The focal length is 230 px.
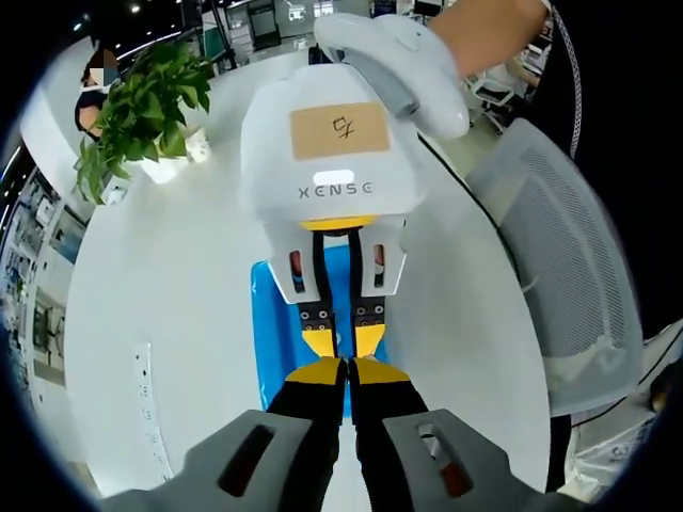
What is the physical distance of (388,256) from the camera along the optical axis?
135 millimetres

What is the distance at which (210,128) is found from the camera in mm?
506

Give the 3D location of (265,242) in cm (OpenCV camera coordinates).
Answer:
(-11.5, -2.0, 30.6)

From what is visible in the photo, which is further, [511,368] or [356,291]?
[511,368]

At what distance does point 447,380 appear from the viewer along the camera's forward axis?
0.690 ft

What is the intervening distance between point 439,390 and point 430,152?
40.0 centimetres

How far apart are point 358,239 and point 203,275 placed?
271mm

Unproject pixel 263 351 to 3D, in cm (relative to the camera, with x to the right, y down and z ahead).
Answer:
(-8.2, 9.3, 19.8)

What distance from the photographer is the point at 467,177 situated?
34.9cm

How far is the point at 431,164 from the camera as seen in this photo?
364mm

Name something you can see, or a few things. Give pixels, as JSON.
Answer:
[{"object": "mesh-backed chair", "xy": [565, 277]}]

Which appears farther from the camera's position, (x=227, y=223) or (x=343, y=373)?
(x=227, y=223)

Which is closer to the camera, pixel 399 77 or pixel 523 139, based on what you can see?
pixel 399 77

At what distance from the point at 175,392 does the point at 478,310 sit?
0.427 m

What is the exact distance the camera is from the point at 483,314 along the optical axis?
24.2 cm

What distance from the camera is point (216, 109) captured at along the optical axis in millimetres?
585

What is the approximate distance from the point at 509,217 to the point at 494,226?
1.62 inches

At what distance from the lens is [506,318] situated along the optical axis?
23.5 centimetres
